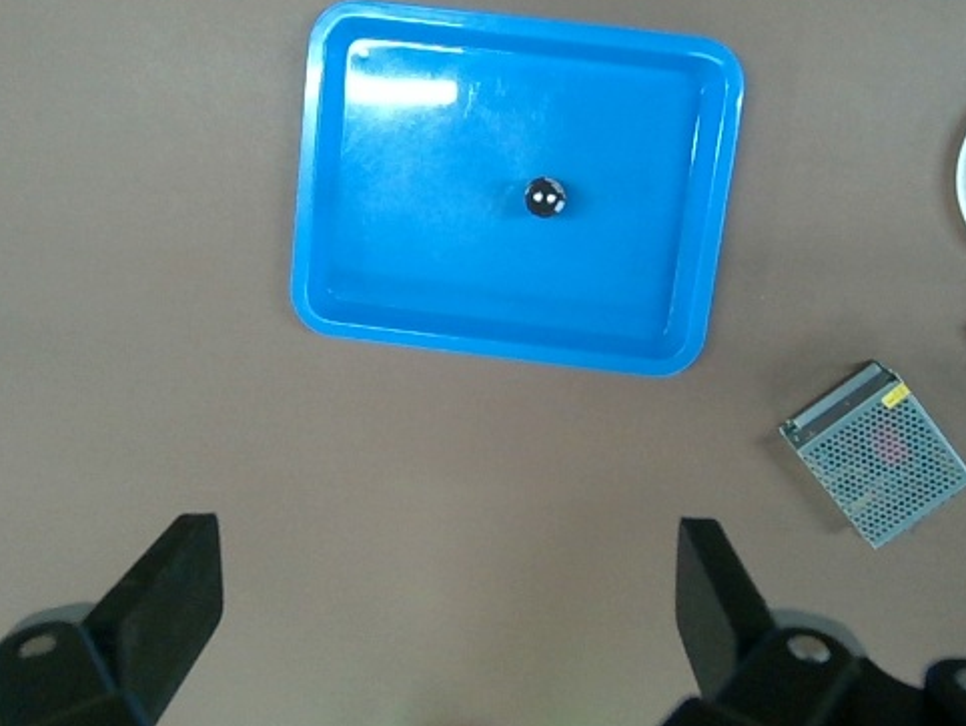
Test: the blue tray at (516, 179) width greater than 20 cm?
yes
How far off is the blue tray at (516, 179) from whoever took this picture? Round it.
Roughly 0.63 m from the viewpoint.
